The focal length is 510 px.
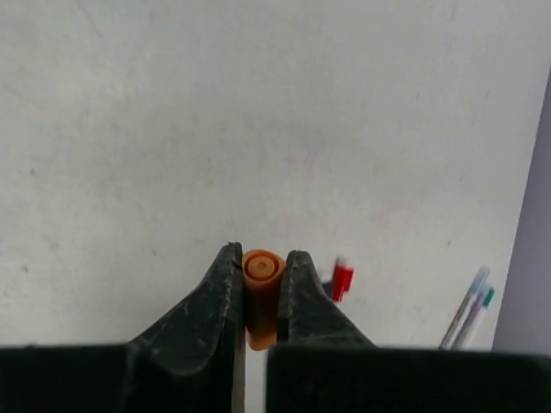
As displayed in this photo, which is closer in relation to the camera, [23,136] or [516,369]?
[516,369]

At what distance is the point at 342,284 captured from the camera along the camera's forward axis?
469 mm

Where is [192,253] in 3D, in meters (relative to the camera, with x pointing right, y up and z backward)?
(-0.059, -0.033, -0.366)

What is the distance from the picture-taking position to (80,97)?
0.970 ft

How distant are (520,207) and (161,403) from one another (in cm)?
77.3

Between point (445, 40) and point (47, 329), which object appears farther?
point (445, 40)

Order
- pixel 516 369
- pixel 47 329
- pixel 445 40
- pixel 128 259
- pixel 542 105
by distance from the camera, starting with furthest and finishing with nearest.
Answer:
pixel 542 105 → pixel 445 40 → pixel 128 259 → pixel 47 329 → pixel 516 369

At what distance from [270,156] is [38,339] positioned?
205 millimetres

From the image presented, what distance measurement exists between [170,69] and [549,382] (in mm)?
324

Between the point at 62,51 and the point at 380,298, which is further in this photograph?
the point at 380,298

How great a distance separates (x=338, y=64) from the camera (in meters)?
0.429

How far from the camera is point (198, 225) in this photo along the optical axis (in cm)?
36.5

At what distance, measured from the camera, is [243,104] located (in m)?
0.372

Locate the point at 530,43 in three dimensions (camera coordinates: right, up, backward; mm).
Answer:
(339, 216, -659)

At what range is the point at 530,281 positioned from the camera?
764mm

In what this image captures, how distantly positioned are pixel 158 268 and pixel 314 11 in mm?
232

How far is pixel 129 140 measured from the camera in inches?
12.59

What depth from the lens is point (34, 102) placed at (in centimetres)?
28.0

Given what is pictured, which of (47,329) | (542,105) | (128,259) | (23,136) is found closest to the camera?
(23,136)

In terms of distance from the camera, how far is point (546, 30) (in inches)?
26.87

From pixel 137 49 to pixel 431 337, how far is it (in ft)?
1.596

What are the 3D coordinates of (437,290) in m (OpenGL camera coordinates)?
(0.197, -0.102, -0.609)

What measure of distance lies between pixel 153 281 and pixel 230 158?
0.103 m
